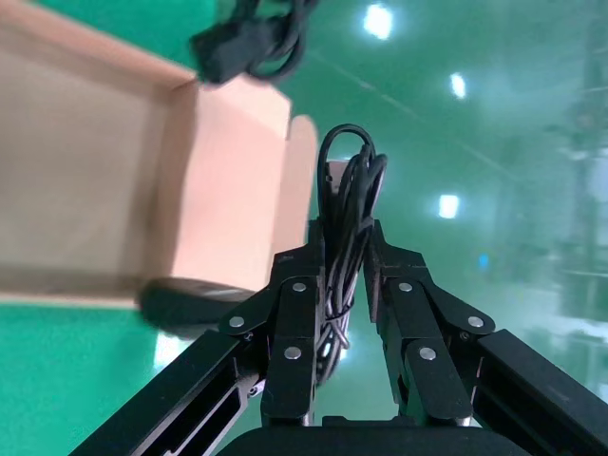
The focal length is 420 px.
Okay, how far behind pixel (405, 320) does pixel (101, 119) sit?
[A] 16.3cm
[B] 28.3cm
[B]
Tell me: pixel (522, 400) or pixel (6, 425), which is nearer the camera?
[A] pixel (6, 425)
[B] pixel (522, 400)
[B]
Find the distance between pixel (464, 312) and the camera.
[A] 19.8cm
[B] 76.1cm
[C] 10.1cm
[D] 38.9cm
[C]
What's the camera's distance to pixel (67, 430)?
[A] 36.8cm
[B] 69.3cm
[A]
How far does pixel (159, 394) lie from the point of view of this shot?
[A] 4.0cm
[B] 8.0cm
[C] 2.0cm
[B]
How far would I have to move to get from pixel (67, 430) to pixel (522, 400) in a straight line?
[A] 40.7cm
[B] 75.2cm
[A]
